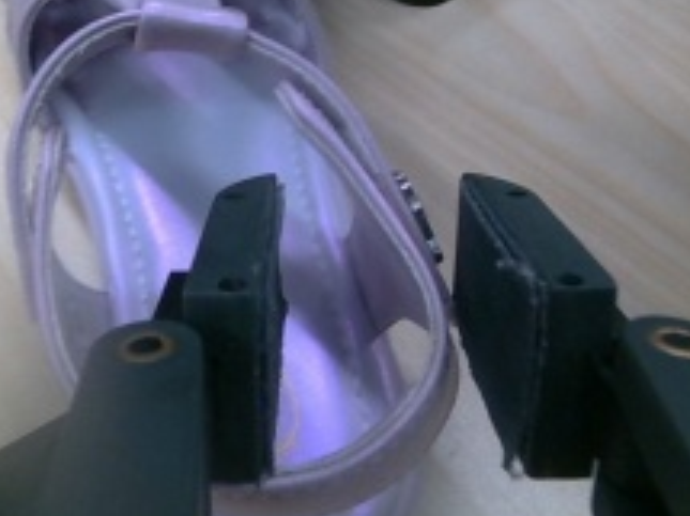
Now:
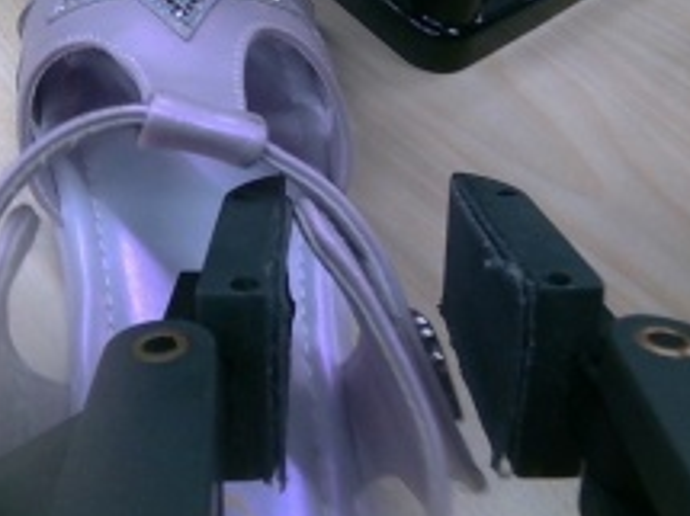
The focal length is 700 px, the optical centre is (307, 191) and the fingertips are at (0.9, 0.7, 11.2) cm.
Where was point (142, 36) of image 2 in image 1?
out of view
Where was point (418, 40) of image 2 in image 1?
out of view
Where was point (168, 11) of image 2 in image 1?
out of view
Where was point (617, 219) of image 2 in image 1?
[599, 137]
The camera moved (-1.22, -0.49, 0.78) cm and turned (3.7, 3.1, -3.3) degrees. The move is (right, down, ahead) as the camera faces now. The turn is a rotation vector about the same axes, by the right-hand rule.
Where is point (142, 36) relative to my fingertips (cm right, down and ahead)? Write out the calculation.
In image 1: out of view, so can't triangulate
Estimated depth ≈ 11.4 cm
Right of the camera = (x - centre x) * depth / focal length = (142 - 307) * 11.4 / 700 = -2.7 cm
Down from the camera = (y - centre y) * depth / focal length = (36 - 191) * 11.4 / 700 = -2.5 cm
Offset = (right, down, depth) - fingertips = (-2.7, -2.5, 11.4) - (0.9, 0.7, 11.2) = (-3.6, -3.2, 0.2) cm
Between the fingers? no
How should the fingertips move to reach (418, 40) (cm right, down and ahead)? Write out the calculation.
In image 1: out of view, so can't triangulate
Estimated depth ≈ 18.9 cm
Right of the camera = (x - centre x) * depth / focal length = (418 - 307) * 18.9 / 700 = 3.0 cm
Down from the camera = (y - centre y) * depth / focal length = (40 - 191) * 18.9 / 700 = -4.1 cm
Offset = (right, down, depth) - fingertips = (3.0, -4.1, 18.9) - (0.9, 0.7, 11.2) = (2.1, -4.8, 7.7) cm
Between the fingers? no
